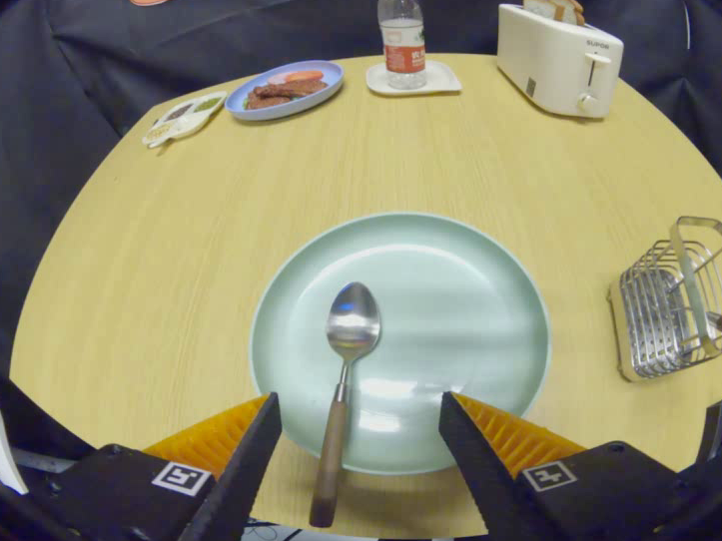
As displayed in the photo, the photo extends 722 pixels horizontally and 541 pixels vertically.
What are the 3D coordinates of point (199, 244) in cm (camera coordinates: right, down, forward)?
(-16.8, -3.1, 30.4)

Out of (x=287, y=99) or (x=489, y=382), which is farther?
(x=287, y=99)

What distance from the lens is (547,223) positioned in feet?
0.85

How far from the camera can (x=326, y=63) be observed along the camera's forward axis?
45.1cm

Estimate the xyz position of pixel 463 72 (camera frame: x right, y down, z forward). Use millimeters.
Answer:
(177, -389, 429)

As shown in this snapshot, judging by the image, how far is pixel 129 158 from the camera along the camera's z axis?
1.493 feet

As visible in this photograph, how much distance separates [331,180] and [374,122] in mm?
128

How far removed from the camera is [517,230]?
0.26 meters

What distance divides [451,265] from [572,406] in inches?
6.31

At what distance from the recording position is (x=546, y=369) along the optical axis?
17.0 centimetres

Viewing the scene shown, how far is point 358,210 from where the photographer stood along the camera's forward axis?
0.967ft

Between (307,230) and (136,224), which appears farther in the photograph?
(136,224)

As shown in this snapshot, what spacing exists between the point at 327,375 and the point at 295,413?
0.126 feet

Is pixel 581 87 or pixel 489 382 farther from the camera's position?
pixel 581 87

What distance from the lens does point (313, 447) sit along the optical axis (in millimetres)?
166

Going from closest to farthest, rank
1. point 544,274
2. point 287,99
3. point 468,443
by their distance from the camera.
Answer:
point 468,443 < point 544,274 < point 287,99

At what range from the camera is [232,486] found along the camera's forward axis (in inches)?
2.77

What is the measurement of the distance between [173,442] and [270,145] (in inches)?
15.34

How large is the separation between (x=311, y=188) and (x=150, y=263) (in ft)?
0.67

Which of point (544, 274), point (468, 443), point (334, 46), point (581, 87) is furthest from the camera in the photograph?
point (334, 46)

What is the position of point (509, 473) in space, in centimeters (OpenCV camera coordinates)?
(4.6, 7.3, 7.2)

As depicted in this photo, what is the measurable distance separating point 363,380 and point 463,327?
81 millimetres

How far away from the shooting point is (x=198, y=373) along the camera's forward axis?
233mm
